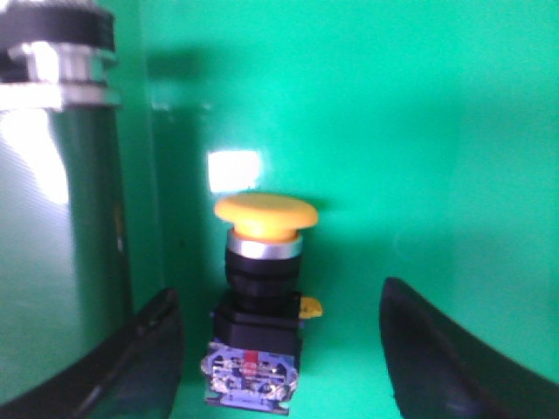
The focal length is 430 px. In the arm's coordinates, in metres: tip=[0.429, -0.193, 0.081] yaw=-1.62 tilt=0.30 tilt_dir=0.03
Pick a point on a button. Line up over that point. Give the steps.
Button: pixel (263, 263)
Spot straight below the gripper: (289, 282)
Offset right in the image ≈ -0.009 m
Offset up in the image ≈ 0.008 m
Image right, in the arm's axes = (cos(yaw), sin(yaw)) = (cos(-1.62), sin(-1.62)) = (-0.049, -0.999)
Image up, in the arm's axes = (-sin(yaw), cos(yaw)) = (0.999, -0.049)
Move = offset right × image right + offset up × image up = -0.009 × (-0.049, -0.999) + 0.008 × (0.999, -0.049) = (0.008, 0.009) m
Target = tip + move = (0.429, -0.193) + (0.008, 0.009) = (0.437, -0.184) m
Distance to move = √(0.008² + 0.009²) = 0.012 m
Lined up to begin with (within 0.02 m)? 0.012 < 0.02, so yes
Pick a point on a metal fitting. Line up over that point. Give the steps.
Metal fitting: pixel (52, 51)
Spot straight below the gripper: (289, 282)
Offset right in the image ≈ -0.058 m
Offset up in the image ≈ 0.070 m
Image right, in the arm's axes = (cos(yaw), sin(yaw)) = (cos(-1.62), sin(-1.62)) = (-0.049, -0.999)
Image up, in the arm's axes = (-sin(yaw), cos(yaw)) = (0.999, -0.049)
Move = offset right × image right + offset up × image up = -0.058 × (-0.049, -0.999) + 0.070 × (0.999, -0.049) = (0.073, 0.055) m
Target = tip + move = (0.429, -0.193) + (0.073, 0.055) = (0.502, -0.138) m
Distance to move = √(0.073² + 0.055²) = 0.091 m
Lined up to begin with (within 0.02 m)? 0.091 ≥ 0.02, so no
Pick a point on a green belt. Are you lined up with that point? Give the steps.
Green belt: pixel (419, 131)
Spot straight below the gripper: (289, 282)
Offset right in the image ≈ 0.053 m
Offset up in the image ≈ 0.054 m
Image right, in the arm's axes = (cos(yaw), sin(yaw)) = (cos(-1.62), sin(-1.62)) = (-0.049, -0.999)
Image up, in the arm's axes = (-sin(yaw), cos(yaw)) = (0.999, -0.049)
Move = offset right × image right + offset up × image up = 0.053 × (-0.049, -0.999) + 0.054 × (0.999, -0.049) = (0.051, -0.056) m
Target = tip + move = (0.429, -0.193) + (0.051, -0.056) = (0.480, -0.249) m
Distance to move = √(0.051² + (-0.056)²) = 0.076 m
Lined up (within 0.02 m)? 0.076 ≥ 0.02, so no
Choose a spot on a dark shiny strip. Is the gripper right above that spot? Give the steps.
Dark shiny strip: pixel (96, 223)
Spot straight below the gripper: (289, 282)
Offset right in the image ≈ -0.052 m
Offset up in the image ≈ 0.026 m
Image right, in the arm's axes = (cos(yaw), sin(yaw)) = (cos(-1.62), sin(-1.62)) = (-0.049, -0.999)
Image up, in the arm's axes = (-sin(yaw), cos(yaw)) = (0.999, -0.049)
Move = offset right × image right + offset up × image up = -0.052 × (-0.049, -0.999) + 0.026 × (0.999, -0.049) = (0.029, 0.051) m
Target = tip + move = (0.429, -0.193) + (0.029, 0.051) = (0.458, -0.142) m
Distance to move = √(0.029² + 0.051²) = 0.059 m
Lined up (within 0.02 m)? 0.059 ≥ 0.02, so no
